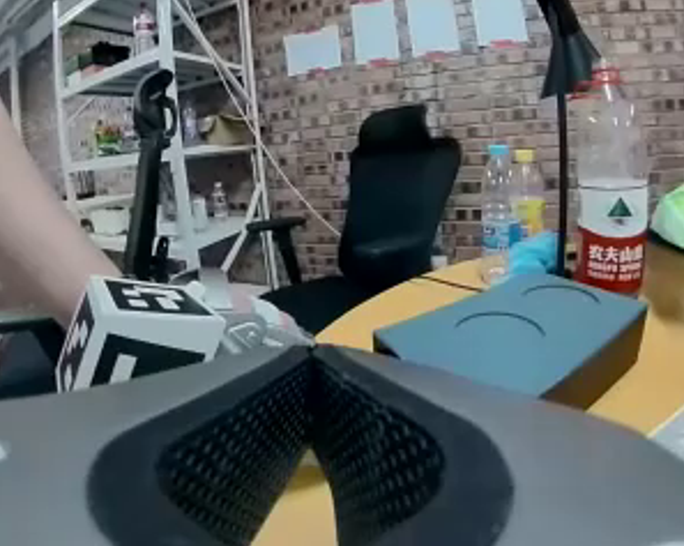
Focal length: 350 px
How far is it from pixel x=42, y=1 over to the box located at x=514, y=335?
Just about 3.638m.

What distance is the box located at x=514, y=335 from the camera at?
That's 0.307m.

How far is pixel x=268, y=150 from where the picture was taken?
Somewhere near 1.651m.

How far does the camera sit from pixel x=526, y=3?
1.026m.

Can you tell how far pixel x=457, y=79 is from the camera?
Pixel x=457, y=79 sits about 1.247m away.

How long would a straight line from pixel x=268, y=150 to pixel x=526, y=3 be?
Approximately 1.354m.

